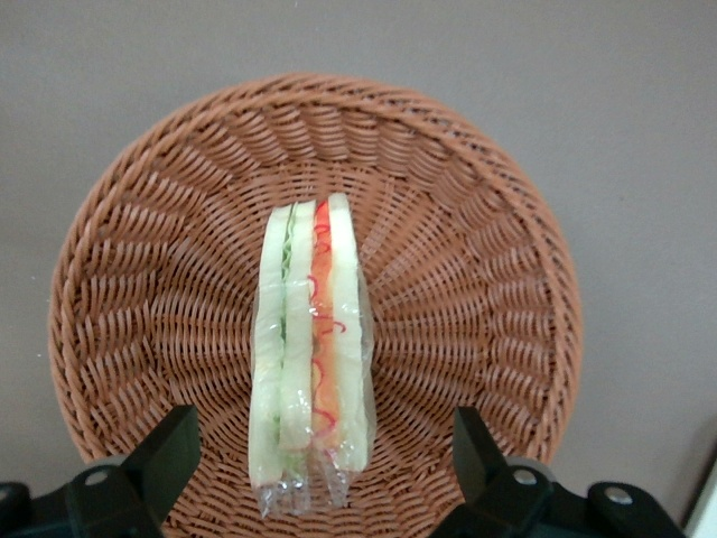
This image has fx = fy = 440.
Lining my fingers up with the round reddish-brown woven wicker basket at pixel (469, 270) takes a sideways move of 8 centimetres right.
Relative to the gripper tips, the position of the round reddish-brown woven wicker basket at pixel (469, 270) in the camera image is higher.
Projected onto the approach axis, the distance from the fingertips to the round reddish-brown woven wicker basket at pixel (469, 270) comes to 12 centimetres.
